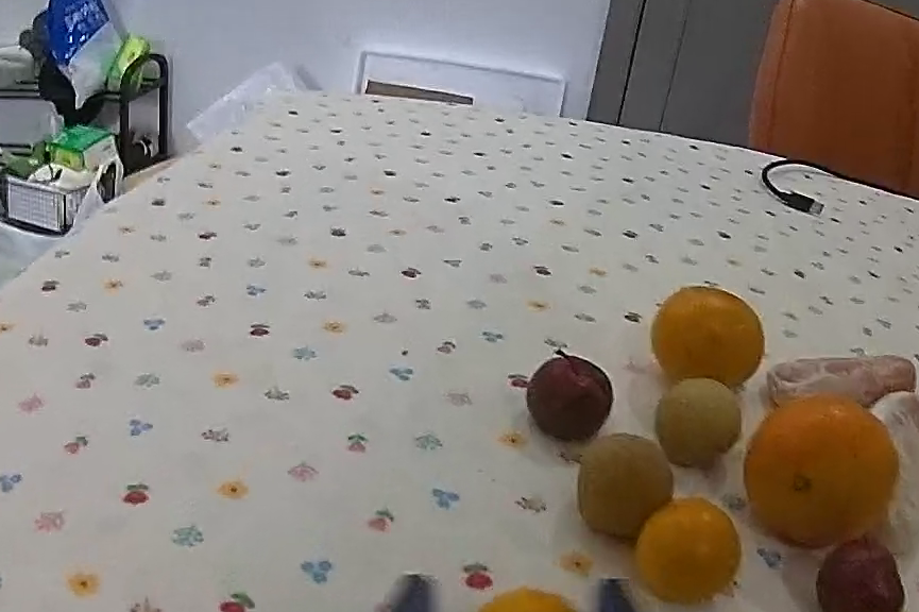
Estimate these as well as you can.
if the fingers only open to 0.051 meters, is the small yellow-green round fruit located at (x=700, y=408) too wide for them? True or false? false
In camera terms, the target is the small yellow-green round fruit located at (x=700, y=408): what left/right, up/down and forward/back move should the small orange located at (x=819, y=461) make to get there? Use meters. 0.025 meters left, 0.014 meters up and 0.031 meters forward
